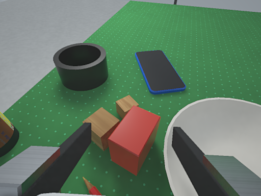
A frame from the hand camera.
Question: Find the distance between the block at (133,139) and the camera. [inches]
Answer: About 6.0 in from the camera.

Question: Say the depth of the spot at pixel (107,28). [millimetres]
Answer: Estimated at 485 mm.

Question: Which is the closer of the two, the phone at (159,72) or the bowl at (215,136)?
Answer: The bowl is nearer the lens.

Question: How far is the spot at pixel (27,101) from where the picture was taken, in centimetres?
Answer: Close to 26.1 cm.

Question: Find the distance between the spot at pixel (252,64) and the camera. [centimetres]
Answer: Approximately 34.9 cm.

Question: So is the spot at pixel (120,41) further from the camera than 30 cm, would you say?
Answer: Yes

